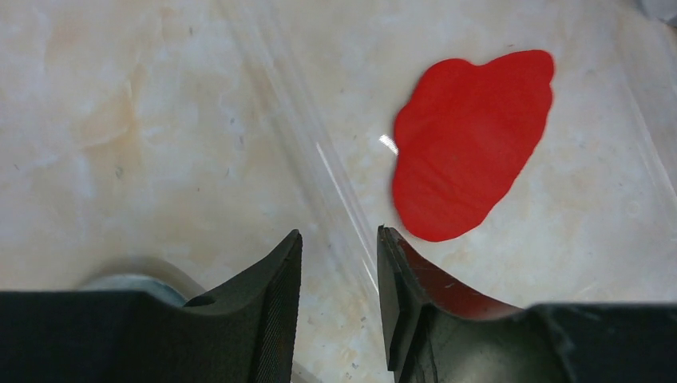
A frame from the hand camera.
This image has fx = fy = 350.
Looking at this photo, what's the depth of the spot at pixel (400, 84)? The camera is 8.4 inches from the spot at pixel (400, 84).
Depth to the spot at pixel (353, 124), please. Looks like 8.2 inches.
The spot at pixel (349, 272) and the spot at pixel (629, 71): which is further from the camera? The spot at pixel (629, 71), it's more distant.
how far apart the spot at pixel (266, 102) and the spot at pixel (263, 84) approx 0.4 inches
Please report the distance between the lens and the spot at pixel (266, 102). The camera is 7.9 inches from the spot at pixel (266, 102).
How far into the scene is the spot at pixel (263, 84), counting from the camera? 7.9 inches or so.
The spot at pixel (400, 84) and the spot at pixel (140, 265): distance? Around 7.2 inches.
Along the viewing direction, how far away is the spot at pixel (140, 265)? Roughly 7.4 inches from the viewpoint.
